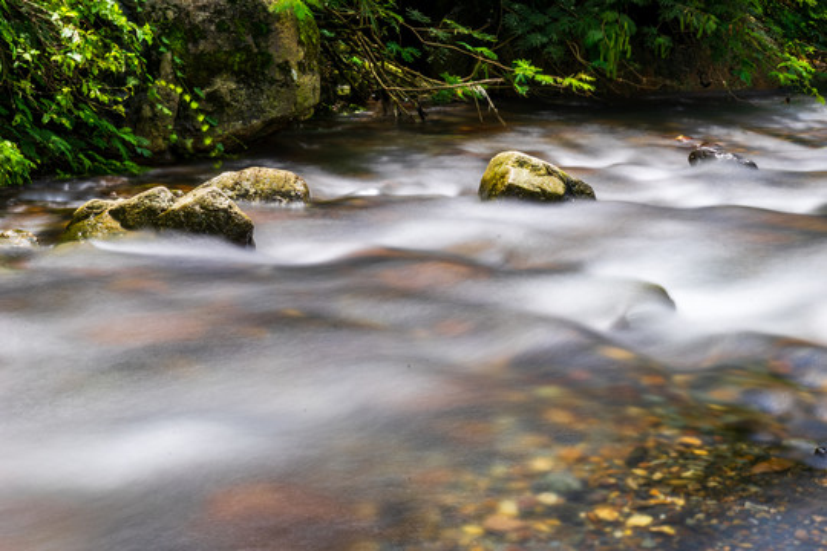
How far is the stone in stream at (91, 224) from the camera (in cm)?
440.6
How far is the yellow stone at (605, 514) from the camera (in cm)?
187.7
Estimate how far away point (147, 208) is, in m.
4.438
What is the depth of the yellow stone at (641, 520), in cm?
183.6
